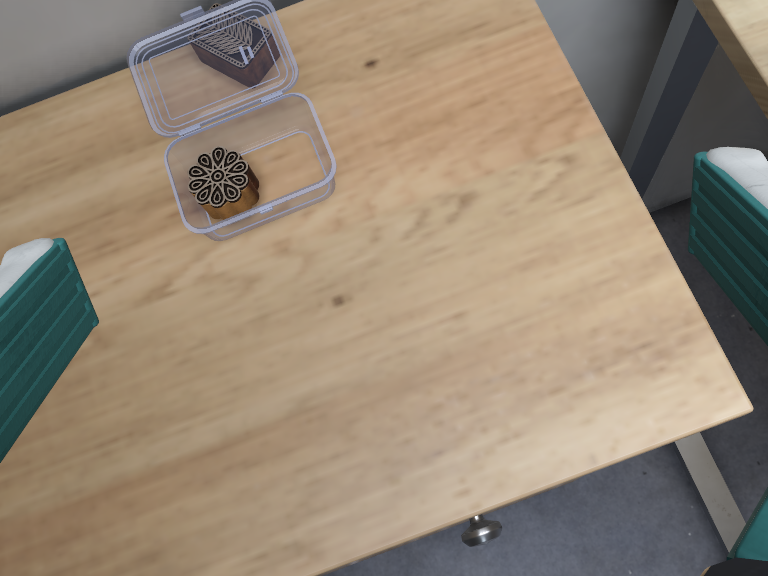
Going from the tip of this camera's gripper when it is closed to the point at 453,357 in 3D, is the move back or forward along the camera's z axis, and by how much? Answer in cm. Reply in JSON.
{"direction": "forward", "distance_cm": 34.6}

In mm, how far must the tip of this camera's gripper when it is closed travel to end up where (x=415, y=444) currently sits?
352

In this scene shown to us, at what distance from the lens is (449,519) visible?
48.4 cm

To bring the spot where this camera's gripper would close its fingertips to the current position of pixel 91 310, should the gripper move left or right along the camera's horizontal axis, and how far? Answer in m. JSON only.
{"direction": "left", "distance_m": 0.070}

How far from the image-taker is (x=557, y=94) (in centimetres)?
57.3

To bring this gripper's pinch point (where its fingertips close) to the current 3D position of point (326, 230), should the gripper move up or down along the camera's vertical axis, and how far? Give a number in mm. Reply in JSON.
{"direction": "up", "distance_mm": 33}

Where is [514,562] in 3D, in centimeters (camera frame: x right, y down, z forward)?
(24.2, 50.9, 134.8)

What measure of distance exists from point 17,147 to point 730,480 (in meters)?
1.289

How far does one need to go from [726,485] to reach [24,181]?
1.245 m

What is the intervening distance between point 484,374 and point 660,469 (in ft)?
3.301

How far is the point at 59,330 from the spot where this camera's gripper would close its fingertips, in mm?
75

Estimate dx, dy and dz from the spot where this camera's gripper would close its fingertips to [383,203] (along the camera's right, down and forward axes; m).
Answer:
(0.002, -0.054, 0.391)

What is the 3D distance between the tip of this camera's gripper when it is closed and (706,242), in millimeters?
74

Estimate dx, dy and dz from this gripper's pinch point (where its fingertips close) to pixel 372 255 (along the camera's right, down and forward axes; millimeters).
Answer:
(-7, -14, 378)

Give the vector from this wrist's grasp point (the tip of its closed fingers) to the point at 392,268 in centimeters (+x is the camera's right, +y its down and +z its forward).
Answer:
(0.8, -0.4, 37.3)

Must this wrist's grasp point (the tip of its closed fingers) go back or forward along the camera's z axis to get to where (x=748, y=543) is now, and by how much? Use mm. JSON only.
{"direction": "back", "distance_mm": 98}

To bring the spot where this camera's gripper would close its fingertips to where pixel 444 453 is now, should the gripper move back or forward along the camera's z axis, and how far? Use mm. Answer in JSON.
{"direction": "forward", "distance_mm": 326}

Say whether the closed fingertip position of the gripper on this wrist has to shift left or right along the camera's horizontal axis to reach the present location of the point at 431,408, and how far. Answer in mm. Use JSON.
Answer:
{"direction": "right", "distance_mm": 35}

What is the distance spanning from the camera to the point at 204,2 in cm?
61.3

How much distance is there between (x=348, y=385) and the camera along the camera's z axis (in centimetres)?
52.1
